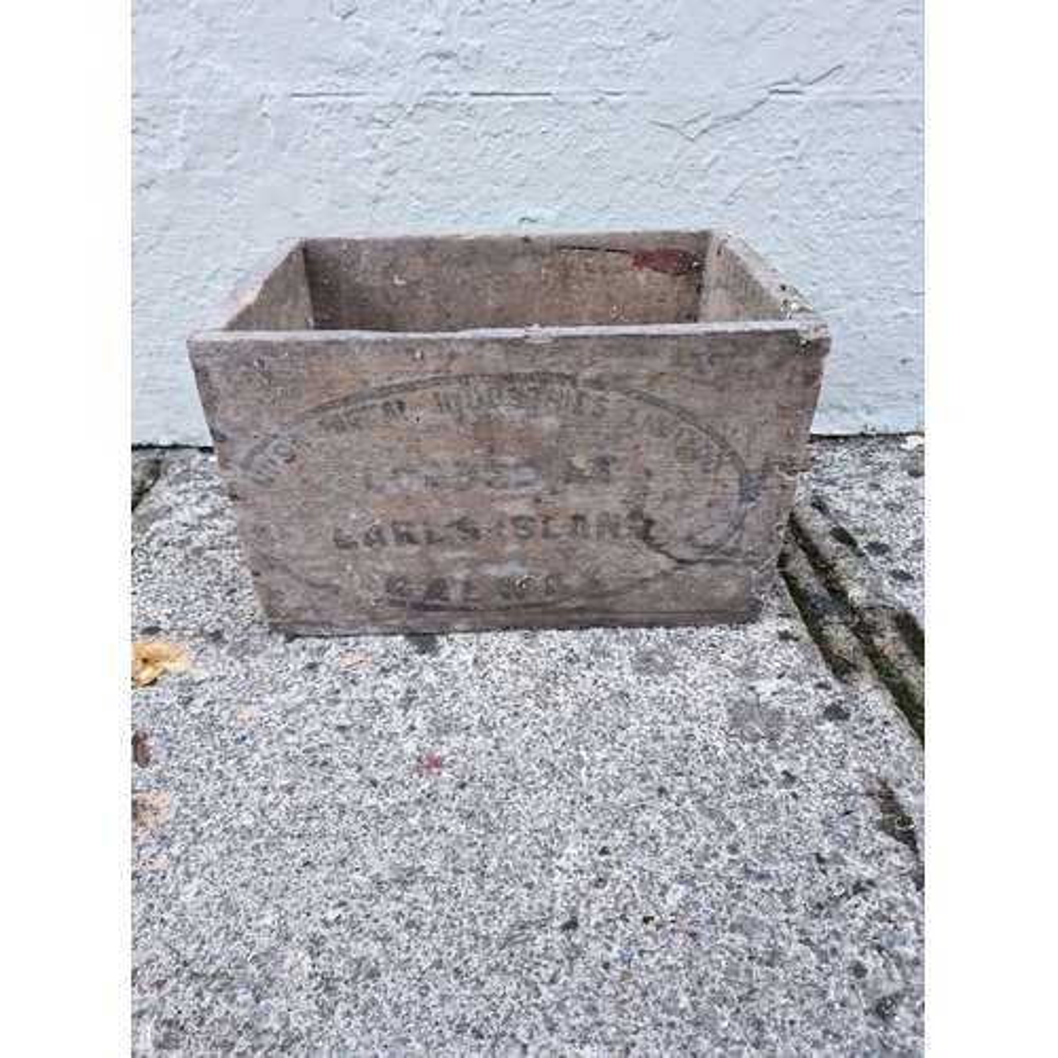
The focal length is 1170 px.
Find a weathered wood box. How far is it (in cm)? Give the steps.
Pixel: (513, 426)
Edge pixels: (214, 439), (811, 420)
Span in pixels = sqrt((811 - 214)^2 + (439 - 420)^2) = 597 px
True span: about 44.0 cm
Depth = focal length * true span / span in pixels = 1170 * 44.0 / 597 = 86.2 cm
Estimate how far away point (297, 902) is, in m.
0.732
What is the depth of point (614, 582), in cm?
90.3
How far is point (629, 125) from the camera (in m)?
1.083
